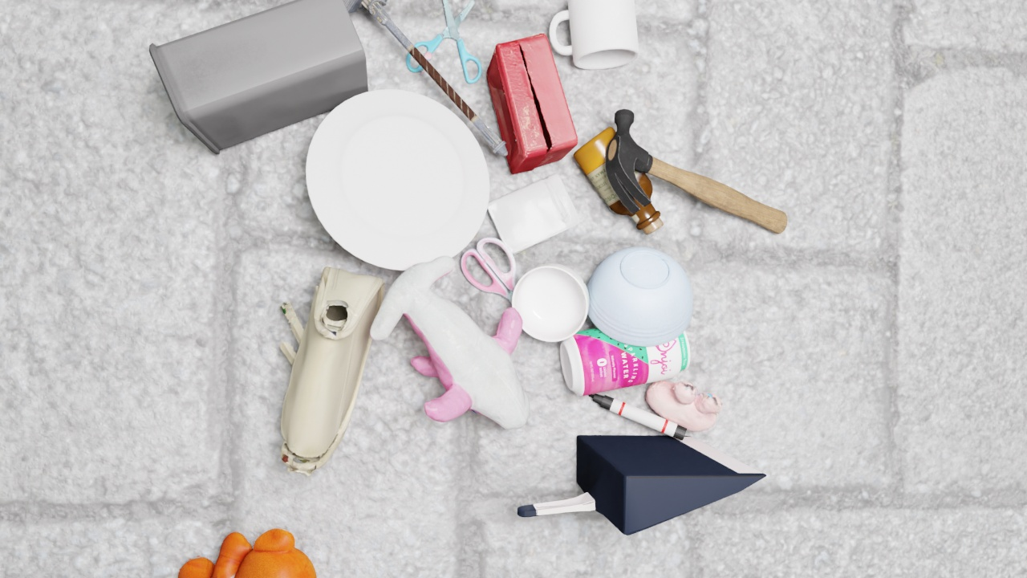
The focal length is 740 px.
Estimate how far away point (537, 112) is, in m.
0.95
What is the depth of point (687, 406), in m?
1.00
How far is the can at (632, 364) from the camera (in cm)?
102.4
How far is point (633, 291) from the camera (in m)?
0.96
